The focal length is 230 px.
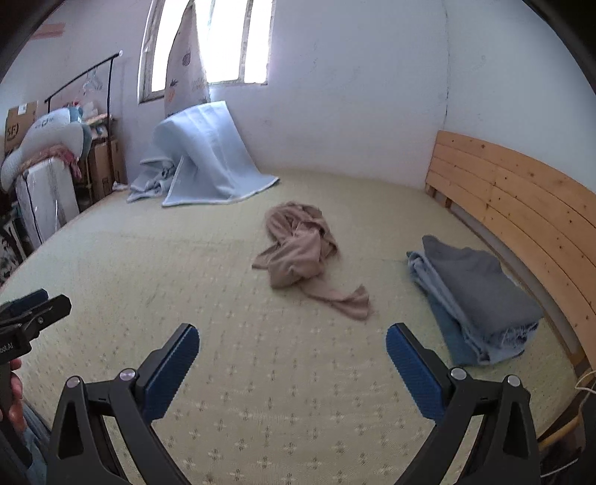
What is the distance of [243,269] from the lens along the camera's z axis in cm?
52.8

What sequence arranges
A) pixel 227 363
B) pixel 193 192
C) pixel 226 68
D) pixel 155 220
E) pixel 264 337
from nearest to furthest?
pixel 227 363 < pixel 264 337 < pixel 155 220 < pixel 193 192 < pixel 226 68

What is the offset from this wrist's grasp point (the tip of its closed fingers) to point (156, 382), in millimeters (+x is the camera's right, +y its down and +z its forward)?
(-52, 10, -65)

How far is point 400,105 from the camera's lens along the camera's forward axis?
106.7 centimetres

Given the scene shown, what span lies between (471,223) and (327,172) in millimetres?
898

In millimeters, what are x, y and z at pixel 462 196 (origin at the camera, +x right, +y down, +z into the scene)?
(890, -330, 945)

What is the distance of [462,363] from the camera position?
303 mm

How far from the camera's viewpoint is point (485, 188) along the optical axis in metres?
0.758

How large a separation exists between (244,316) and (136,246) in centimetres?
44.9

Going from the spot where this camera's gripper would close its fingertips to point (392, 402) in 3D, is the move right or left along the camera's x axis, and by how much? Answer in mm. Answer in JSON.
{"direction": "right", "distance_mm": 149}

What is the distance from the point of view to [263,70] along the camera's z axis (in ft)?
3.434

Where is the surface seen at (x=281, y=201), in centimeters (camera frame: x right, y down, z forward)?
(-5.3, -22.8, 90.7)

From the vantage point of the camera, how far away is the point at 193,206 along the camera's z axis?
2.722 ft

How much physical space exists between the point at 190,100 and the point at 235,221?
0.969 metres

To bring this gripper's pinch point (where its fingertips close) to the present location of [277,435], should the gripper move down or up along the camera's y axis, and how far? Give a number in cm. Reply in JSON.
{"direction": "down", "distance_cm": 19.8}

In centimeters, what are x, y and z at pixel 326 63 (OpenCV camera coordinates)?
(18.6, -113.8, 97.2)

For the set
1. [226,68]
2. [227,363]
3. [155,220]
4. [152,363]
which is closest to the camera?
[152,363]

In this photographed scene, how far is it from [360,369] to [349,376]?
2.2cm

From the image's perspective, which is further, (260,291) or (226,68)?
(226,68)

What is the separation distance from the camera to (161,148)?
3.183 ft

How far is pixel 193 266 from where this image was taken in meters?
0.521

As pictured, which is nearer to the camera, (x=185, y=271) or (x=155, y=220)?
(x=185, y=271)

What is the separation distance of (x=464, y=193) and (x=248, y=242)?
3.612ft

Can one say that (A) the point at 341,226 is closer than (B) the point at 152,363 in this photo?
No

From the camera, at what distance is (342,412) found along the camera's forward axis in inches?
10.55

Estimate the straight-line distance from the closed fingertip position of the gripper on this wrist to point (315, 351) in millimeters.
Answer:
260

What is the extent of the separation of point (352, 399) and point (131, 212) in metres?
1.018
